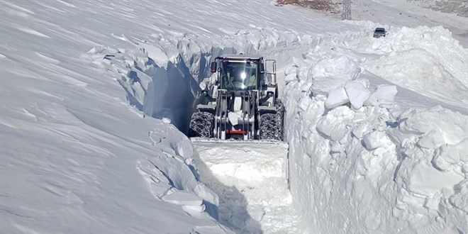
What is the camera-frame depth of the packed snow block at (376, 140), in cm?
666.8
